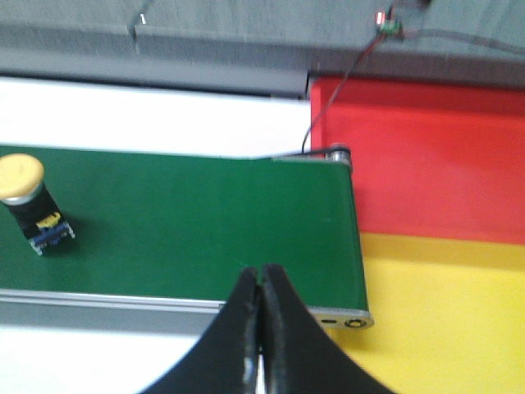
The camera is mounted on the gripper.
Along the line the hand is pointing, how far ahead of the fingertips does the red tray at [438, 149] lie (millimeters)? Number only. 390
How far do I shift left or right to line up with the yellow button (millimeters)? 162 to the left
Side of the red tray with respect to the end effector: left or right? right
Suppose you drive the end effector forward by 400 mm. Would you still come up short of the yellow button? Reply YES or NO. NO
